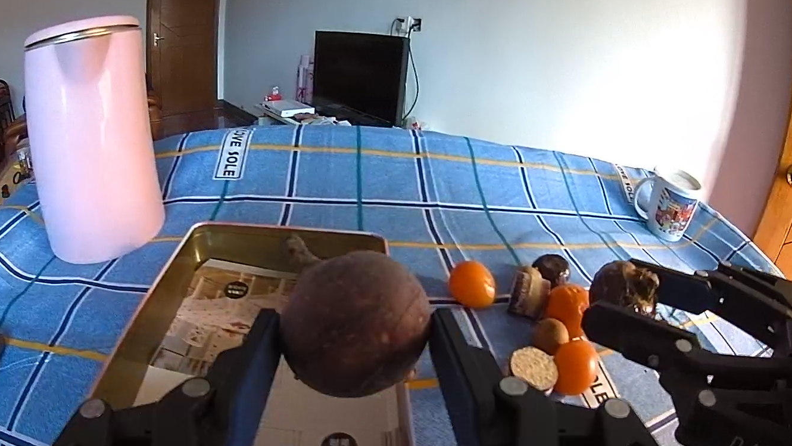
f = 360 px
[INFO] more remote of the mug at pixel <667, 207> and the round dark brown fruit at pixel <356, 315>: the mug
[INFO] camera range to the tall pink kettle at pixel <85, 84>: 8.5 inches
[INFO] gripper opening for the round dark brown fruit at pixel <356, 315>: 1.7 inches
[INFO] depth reading for the blue checked cloth at pixel <446, 200>: 16.8 inches
